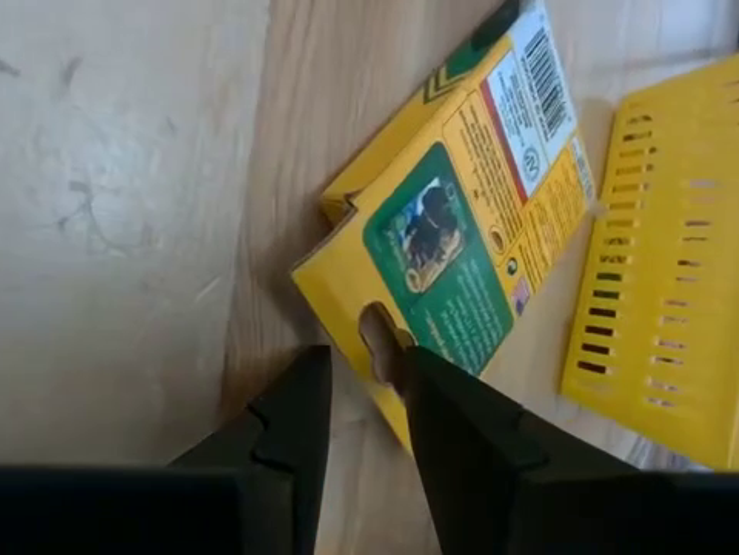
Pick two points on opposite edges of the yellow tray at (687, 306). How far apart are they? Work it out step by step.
Actual span ≈ 13.1 cm
Opposite edges: (663, 442), (733, 55)
Span in the image = √((733 - 663)² + (442 - 55)²) = 393 px
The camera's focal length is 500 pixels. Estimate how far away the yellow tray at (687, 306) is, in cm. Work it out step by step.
Distance = focal length · actual span / span in the image = 500 · 13.1 / 393 = 16.7 cm
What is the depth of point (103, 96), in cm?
7.6
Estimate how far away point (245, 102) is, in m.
0.092
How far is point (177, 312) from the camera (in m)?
0.088
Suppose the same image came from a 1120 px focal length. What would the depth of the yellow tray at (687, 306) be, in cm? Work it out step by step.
Distance = focal length · actual span / span in the image = 1120 · 13.1 / 393 = 37.3 cm
